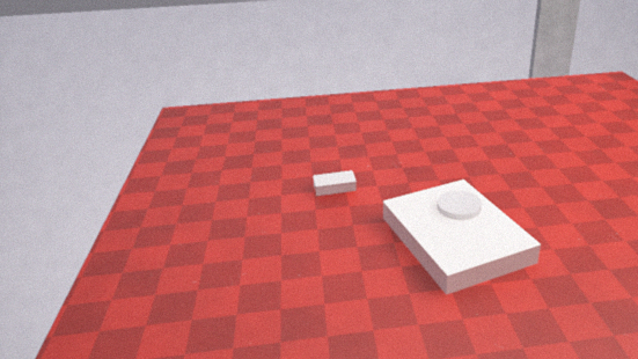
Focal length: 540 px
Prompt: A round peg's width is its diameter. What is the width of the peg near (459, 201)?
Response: Around 4.9 centimetres.

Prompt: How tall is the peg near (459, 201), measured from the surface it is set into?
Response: Around 0.8 centimetres.

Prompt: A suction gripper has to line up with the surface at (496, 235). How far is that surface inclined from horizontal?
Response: Around 0 deg.

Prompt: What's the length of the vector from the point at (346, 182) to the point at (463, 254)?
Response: Around 20.0 centimetres.

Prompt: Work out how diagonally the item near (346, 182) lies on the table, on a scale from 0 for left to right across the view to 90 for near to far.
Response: Around 7 deg.

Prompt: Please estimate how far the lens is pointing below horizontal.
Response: Around 30 deg.

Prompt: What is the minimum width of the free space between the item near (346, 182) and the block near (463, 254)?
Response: Around 7.0 centimetres.

